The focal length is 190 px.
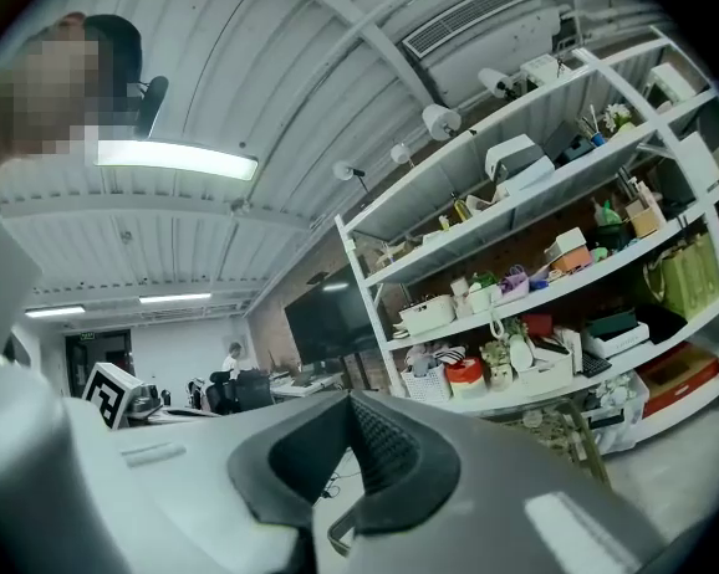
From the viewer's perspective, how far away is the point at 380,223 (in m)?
1.316

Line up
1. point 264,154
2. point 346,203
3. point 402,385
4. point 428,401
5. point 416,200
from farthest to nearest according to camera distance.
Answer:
1. point 346,203
2. point 264,154
3. point 416,200
4. point 402,385
5. point 428,401

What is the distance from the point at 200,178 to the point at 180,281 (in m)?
2.209

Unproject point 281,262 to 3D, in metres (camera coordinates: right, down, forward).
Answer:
(-1.404, -0.450, 3.247)

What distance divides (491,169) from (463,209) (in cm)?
28.3

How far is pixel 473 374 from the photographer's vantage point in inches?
30.74

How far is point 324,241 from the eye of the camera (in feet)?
7.815

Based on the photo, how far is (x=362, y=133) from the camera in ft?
5.089

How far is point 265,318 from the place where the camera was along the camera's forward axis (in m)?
3.664

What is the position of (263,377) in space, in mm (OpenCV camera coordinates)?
(-1292, 1206, 2189)

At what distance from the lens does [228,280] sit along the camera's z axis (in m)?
3.156

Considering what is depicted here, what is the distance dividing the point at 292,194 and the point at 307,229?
0.501m

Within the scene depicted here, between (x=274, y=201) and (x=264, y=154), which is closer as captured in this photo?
(x=264, y=154)

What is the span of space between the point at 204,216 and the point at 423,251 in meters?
2.020

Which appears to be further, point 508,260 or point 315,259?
point 315,259

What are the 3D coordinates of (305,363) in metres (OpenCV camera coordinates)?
(-0.576, 0.816, 1.867)

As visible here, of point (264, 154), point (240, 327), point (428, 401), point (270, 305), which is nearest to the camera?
point (428, 401)

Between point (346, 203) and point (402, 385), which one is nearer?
point (402, 385)

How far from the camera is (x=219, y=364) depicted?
3521 mm

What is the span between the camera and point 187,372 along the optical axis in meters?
2.948

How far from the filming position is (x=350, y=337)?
1.497 meters

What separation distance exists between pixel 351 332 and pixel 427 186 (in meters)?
1.173

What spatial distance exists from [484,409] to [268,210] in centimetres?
261.2
